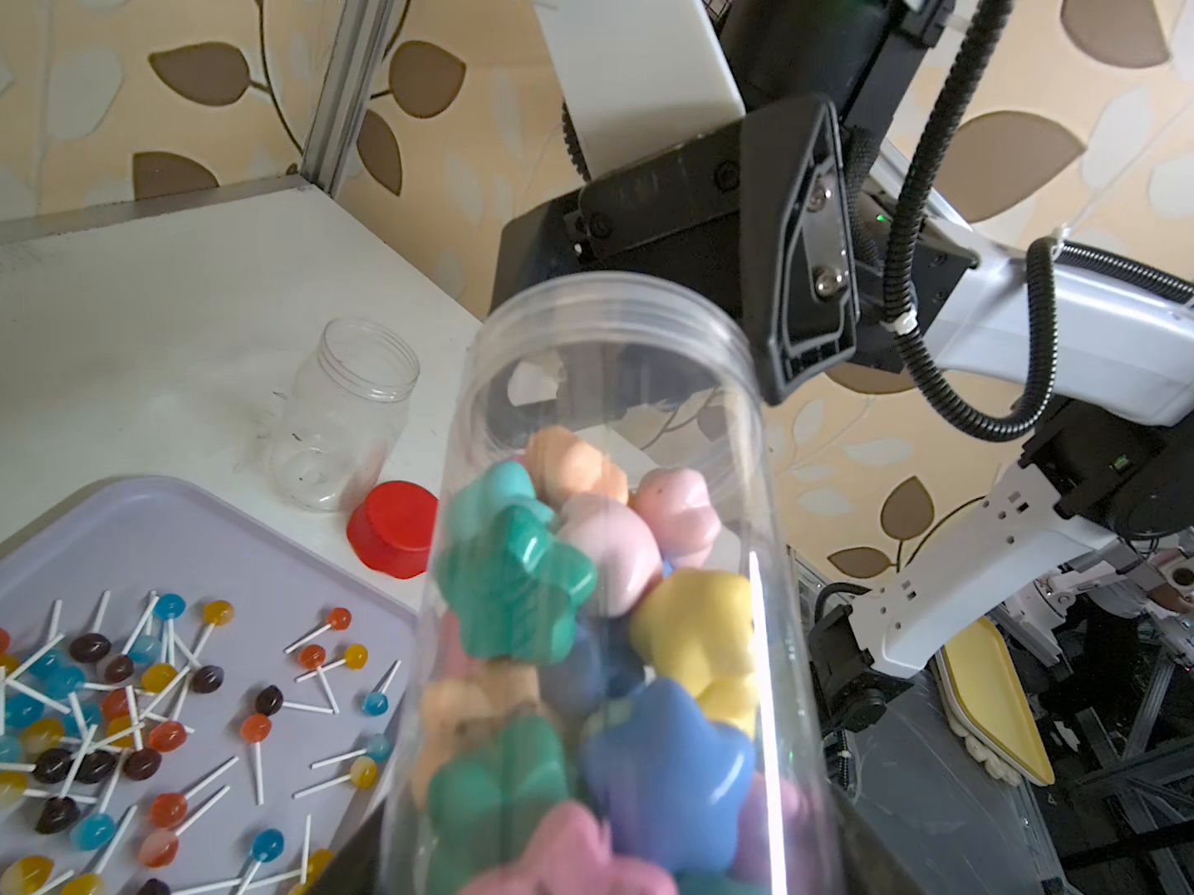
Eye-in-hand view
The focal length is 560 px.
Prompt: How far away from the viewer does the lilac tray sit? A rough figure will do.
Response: 34 cm

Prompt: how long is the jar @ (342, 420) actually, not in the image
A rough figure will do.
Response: 14 cm

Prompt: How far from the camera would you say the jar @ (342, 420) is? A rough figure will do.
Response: 37 cm

